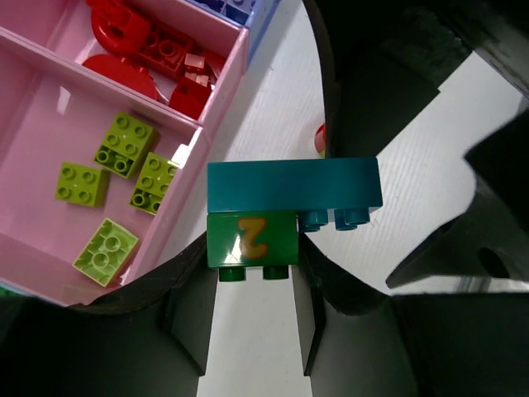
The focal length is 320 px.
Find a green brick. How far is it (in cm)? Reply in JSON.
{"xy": [109, 248], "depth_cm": 26.0}
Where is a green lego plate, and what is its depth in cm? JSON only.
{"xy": [157, 174], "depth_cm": 26.4}
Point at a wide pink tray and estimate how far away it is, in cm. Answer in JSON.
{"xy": [59, 107], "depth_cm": 27.6}
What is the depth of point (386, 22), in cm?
9.4
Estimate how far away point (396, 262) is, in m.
0.30
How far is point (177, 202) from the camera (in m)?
0.25
